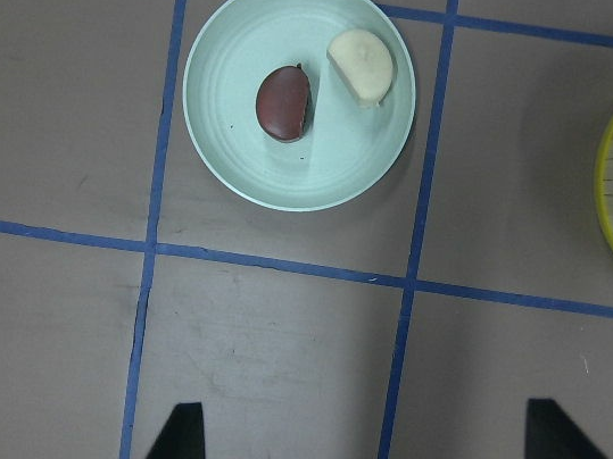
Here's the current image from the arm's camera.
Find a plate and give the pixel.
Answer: column 296, row 183
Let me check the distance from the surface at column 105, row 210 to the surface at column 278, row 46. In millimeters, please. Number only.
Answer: 218
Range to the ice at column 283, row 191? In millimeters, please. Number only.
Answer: not in the image
